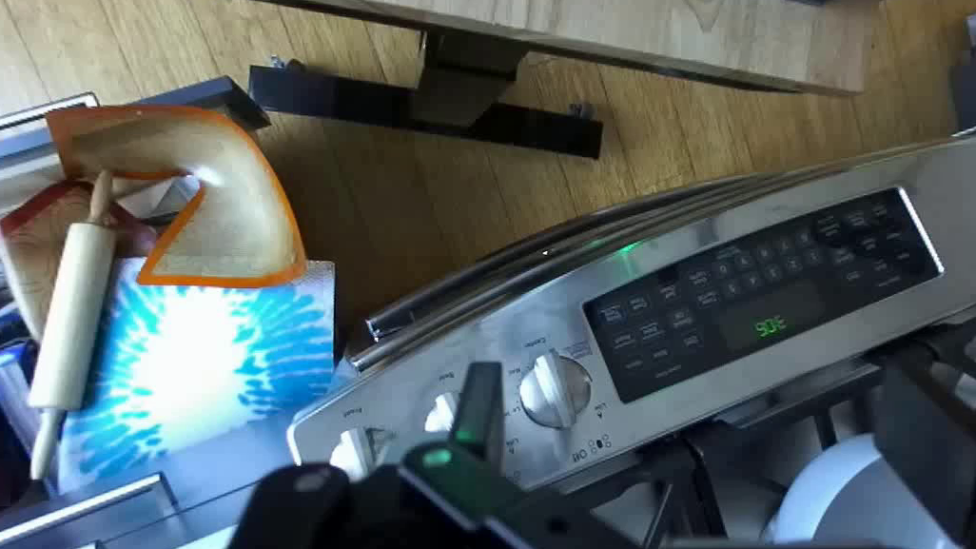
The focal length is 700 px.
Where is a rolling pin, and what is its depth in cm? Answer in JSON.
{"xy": [76, 303], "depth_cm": 78.1}
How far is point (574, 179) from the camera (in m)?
1.294
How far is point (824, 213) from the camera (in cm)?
54.5
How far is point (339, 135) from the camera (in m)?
1.187
